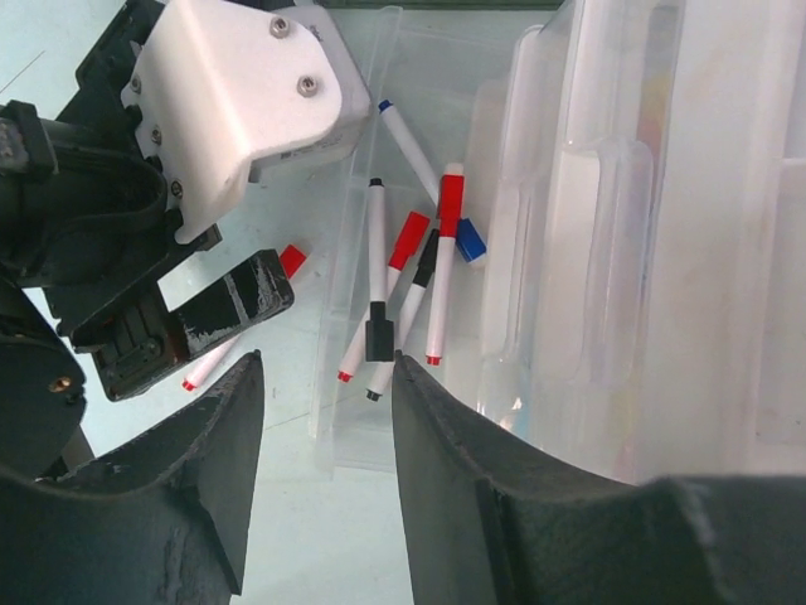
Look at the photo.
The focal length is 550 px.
Prompt: what's the side-to-side gap from the fingers to the red marker at x=452, y=183
Response: Right: 67 mm

Prompt: Robot self-check: advance 70 mm in gripper direction; still short of the red marker at x=452, y=183?
Response: Yes

